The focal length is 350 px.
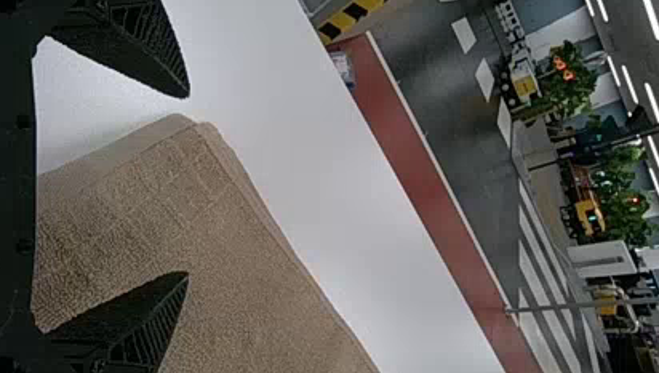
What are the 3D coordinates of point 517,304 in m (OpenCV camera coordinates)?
(1.883, 1.188, 3.474)

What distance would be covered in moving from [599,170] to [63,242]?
1241.8 centimetres

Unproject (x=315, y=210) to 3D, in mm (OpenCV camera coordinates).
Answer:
(-14, 24, 347)

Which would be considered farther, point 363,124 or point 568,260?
point 568,260

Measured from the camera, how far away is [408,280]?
442 millimetres

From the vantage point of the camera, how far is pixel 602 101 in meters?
9.820

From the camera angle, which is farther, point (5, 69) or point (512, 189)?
point (512, 189)

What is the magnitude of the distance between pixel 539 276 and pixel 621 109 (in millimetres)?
8064

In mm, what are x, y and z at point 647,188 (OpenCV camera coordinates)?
(8568, 41, 9343)

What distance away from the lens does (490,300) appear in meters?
3.027

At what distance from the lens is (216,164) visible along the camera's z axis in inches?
10.67

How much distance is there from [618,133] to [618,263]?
225.5 cm

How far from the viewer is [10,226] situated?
94 millimetres

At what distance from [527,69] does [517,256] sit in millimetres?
5496

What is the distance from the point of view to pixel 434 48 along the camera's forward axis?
4.331m

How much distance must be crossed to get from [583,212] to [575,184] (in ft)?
8.409

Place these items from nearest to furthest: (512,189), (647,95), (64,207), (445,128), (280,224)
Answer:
(64,207) < (280,224) < (445,128) < (512,189) < (647,95)

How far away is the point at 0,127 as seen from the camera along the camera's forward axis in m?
0.091

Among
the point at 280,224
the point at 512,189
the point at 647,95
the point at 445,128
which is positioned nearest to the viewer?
the point at 280,224

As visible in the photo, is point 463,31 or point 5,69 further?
point 463,31

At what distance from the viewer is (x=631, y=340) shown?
6.451 m

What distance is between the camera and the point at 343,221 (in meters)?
0.375

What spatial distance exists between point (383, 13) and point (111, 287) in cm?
245.7
